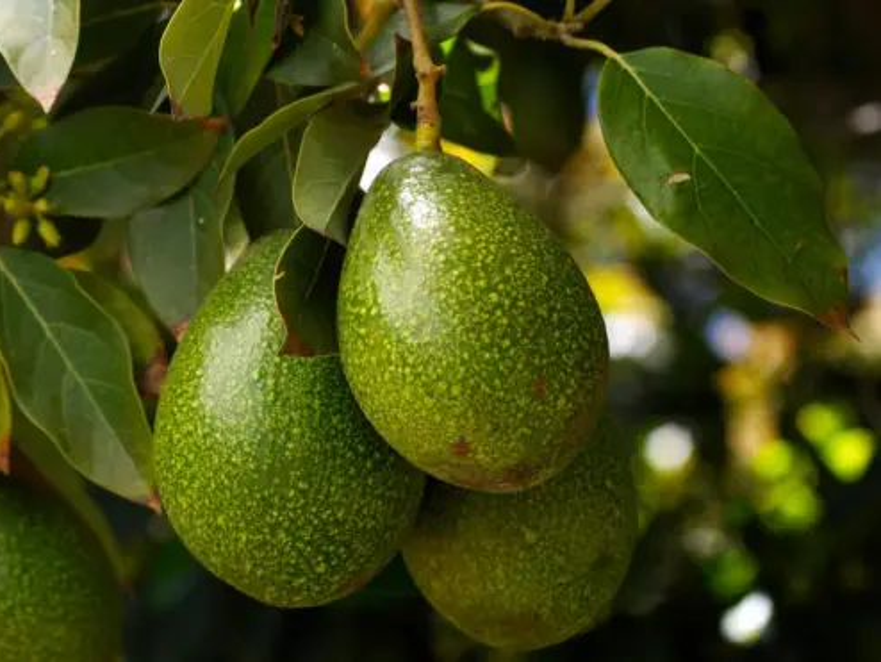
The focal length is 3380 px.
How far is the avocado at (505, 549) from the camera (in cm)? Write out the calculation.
Edges: (408, 573), (636, 491)
Physical size: about 6.9 cm
Size in the image = sqrt((636 - 408)^2 + (573 - 491)^2) = 242 px
Depth = focal length * physical size / size in the image = 3380 * 6.9 / 242 = 96.4 cm
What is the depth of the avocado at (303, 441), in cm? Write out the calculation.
Edges: (220, 278), (350, 594)
Physical size: about 9.5 cm
Size in the image = sqrt((350 - 220)^2 + (594 - 278)^2) = 342 px
Depth = focal length * physical size / size in the image = 3380 * 9.5 / 342 = 93.9 cm
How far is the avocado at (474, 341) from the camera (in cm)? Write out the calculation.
Edges: (467, 163), (469, 489)
Physical size: about 8.8 cm
Size in the image = sqrt((469 - 467)^2 + (489 - 163)^2) = 326 px
Depth = focal length * physical size / size in the image = 3380 * 8.8 / 326 = 91.2 cm
